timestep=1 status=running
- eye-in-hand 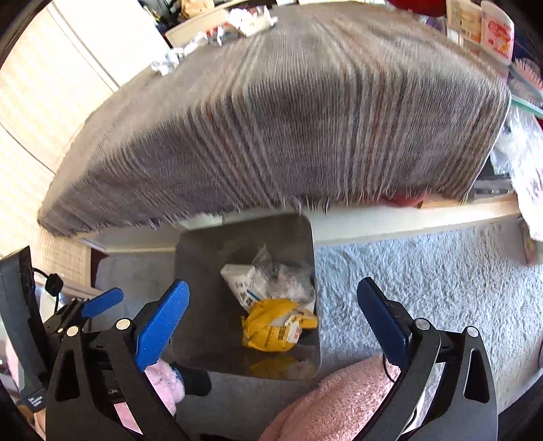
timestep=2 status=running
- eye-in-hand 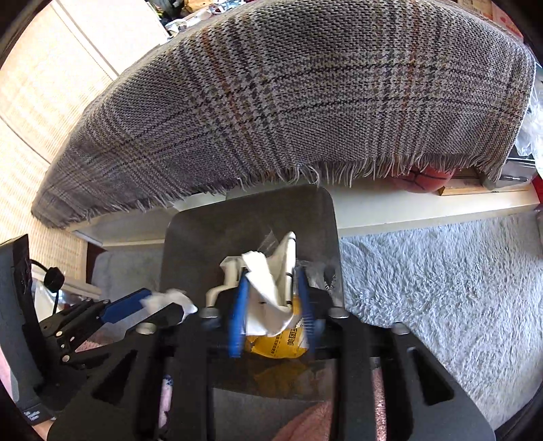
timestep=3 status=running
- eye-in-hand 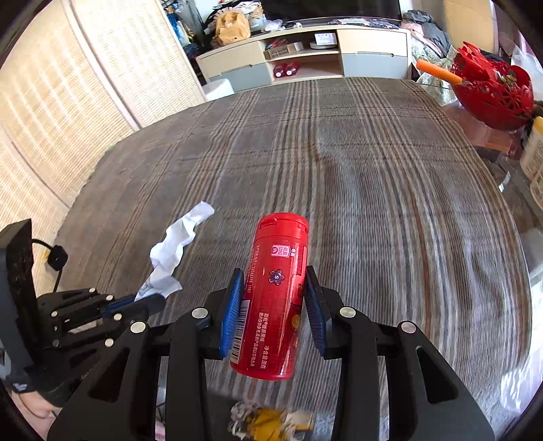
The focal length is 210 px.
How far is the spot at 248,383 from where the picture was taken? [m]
Looks like 0.120 meters.
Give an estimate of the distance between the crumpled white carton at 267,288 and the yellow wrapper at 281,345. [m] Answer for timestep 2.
Roughly 0.175 meters in a straight line.
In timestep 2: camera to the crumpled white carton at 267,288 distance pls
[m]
Somewhere near 0.105 meters.
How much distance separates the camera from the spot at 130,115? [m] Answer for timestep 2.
0.121 meters.
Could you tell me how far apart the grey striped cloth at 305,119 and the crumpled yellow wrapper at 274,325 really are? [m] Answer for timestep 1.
Looks like 0.276 meters.
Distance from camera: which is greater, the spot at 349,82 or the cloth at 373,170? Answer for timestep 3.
I'd go with the spot at 349,82.
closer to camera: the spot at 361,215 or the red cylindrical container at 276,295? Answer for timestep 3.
That's the red cylindrical container at 276,295.
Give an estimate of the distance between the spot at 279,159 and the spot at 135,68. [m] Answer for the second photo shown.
Roughly 0.146 meters.
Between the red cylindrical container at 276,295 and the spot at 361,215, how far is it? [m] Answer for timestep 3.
Close to 0.116 meters.
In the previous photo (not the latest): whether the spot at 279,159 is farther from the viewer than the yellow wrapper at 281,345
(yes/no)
No
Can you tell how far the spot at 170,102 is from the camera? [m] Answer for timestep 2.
It's 0.118 meters away.
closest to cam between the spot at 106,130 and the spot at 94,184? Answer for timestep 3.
It's the spot at 94,184.
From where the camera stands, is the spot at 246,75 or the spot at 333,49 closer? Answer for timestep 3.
The spot at 333,49, it seems.
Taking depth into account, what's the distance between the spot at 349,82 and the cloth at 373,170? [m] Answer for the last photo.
Somewhere around 0.278 meters.
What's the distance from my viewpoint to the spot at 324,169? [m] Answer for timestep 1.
That's 0.187 meters.
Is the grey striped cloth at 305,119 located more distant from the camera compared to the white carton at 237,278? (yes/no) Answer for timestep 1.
No
